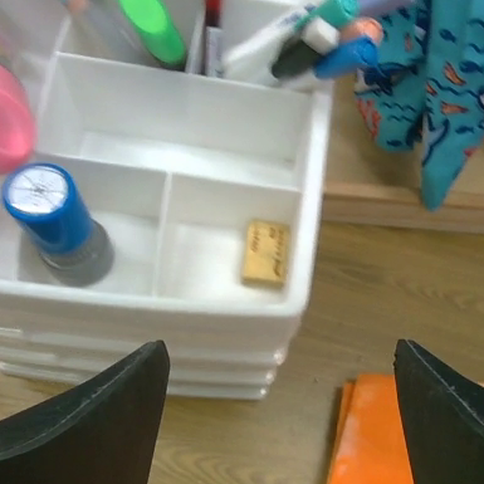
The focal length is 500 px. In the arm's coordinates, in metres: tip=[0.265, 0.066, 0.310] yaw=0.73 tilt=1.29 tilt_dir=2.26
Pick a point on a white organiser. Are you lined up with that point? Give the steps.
White organiser: pixel (177, 157)
Where the gripper would land, going straight down: (246, 451)
Error right in the image ≈ -0.050 m
Error up in the image ≈ 0.137 m
Image right, in the arm's axes = (cos(yaw), sin(yaw)) = (cos(0.73), sin(0.73)) = (0.745, 0.667)
Image up, in the arm's axes = (-sin(yaw), cos(yaw)) = (-0.667, 0.745)
Move = error right * image right + error up * image up = -0.050 * (0.745, 0.667) + 0.137 * (-0.667, 0.745) = (-0.129, 0.069) m
Goal = tip + move = (0.265, 0.066) + (-0.129, 0.069) = (0.136, 0.135) m
Length of the move = sqrt((-0.129)^2 + 0.069^2) = 0.146 m
Lined up (within 0.02 m)? 0.146 >= 0.02, so no
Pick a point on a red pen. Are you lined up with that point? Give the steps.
Red pen: pixel (211, 58)
Where the gripper would land, going straight down: (246, 451)
Error right in the image ≈ -0.032 m
Error up in the image ≈ 0.168 m
Image right, in the arm's axes = (cos(yaw), sin(yaw)) = (cos(0.73), sin(0.73)) = (0.745, 0.667)
Image up, in the arm's axes = (-sin(yaw), cos(yaw)) = (-0.667, 0.745)
Move = error right * image right + error up * image up = -0.032 * (0.745, 0.667) + 0.168 * (-0.667, 0.745) = (-0.136, 0.104) m
Goal = tip + move = (0.265, 0.066) + (-0.136, 0.104) = (0.129, 0.170) m
Length of the move = sqrt((-0.136)^2 + 0.104^2) = 0.171 m
Lined up (within 0.02 m)? 0.171 >= 0.02, so no
